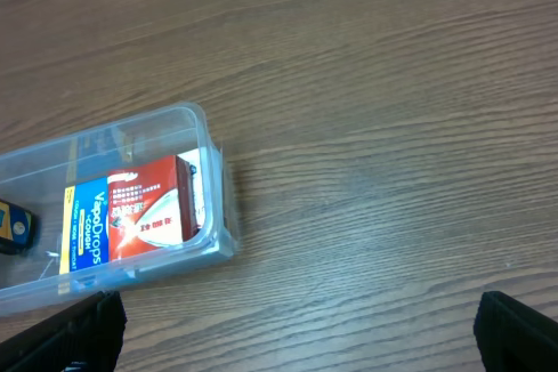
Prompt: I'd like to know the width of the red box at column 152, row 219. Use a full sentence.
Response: The red box at column 152, row 219 is approximately 7.6 centimeters in width.

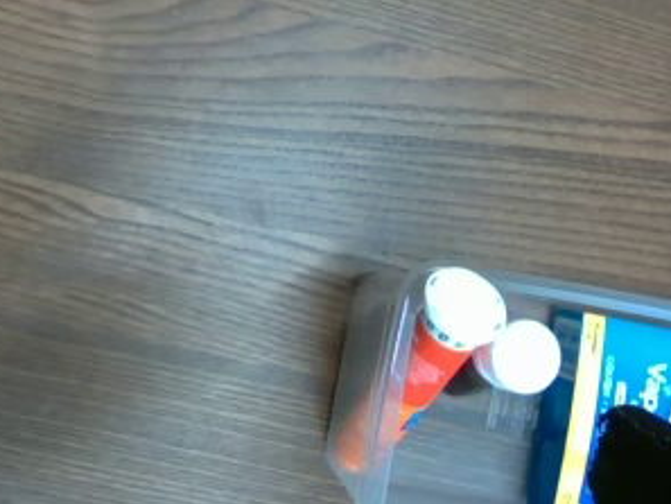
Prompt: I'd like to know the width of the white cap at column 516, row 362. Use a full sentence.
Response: The white cap at column 516, row 362 is approximately 3.3 centimeters in width.

